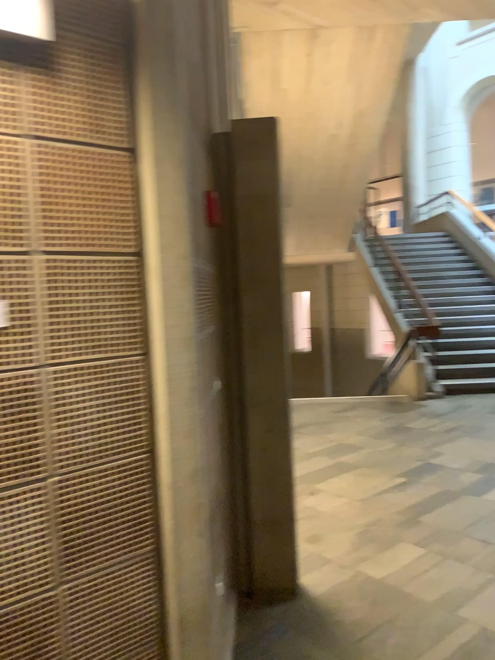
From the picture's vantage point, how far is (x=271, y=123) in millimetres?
2570

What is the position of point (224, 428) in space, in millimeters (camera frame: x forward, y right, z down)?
(2635, -117, 481)

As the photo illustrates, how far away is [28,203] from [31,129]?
166mm

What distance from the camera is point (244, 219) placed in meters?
2.52

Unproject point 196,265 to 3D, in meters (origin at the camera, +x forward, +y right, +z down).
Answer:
(2.22, -0.21, -0.25)

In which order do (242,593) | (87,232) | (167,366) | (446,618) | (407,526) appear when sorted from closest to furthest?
(87,232), (167,366), (446,618), (242,593), (407,526)

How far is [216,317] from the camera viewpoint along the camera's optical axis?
2.59 meters

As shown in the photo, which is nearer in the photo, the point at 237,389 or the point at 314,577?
the point at 237,389

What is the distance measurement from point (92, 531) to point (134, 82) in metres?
1.11

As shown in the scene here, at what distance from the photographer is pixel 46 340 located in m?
1.23

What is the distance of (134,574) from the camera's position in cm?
139

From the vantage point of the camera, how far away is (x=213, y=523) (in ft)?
6.74

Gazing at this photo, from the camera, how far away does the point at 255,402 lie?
258 centimetres

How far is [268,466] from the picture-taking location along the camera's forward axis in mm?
2598

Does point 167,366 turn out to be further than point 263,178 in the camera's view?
No

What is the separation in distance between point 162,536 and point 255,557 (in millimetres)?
1339

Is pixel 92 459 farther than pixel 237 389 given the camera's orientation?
No

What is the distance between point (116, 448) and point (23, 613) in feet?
1.31

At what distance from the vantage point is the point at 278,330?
258 cm

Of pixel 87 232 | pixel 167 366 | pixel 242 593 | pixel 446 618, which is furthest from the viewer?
pixel 242 593

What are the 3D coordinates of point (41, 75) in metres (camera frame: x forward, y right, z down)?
(1.22, -0.46, -0.56)

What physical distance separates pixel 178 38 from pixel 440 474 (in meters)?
3.58

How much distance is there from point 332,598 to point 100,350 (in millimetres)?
1922
